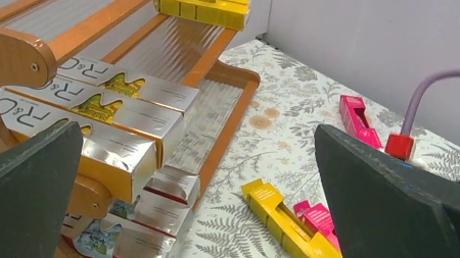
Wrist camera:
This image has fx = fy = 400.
**Camera view: the yellow carton located at 312,251 left or right of the gripper?**
right

**How far in front of the end effector tip, along its axis, is the yellow carton located at 312,251, in cm? A rough figure will do. Digits only.**
7

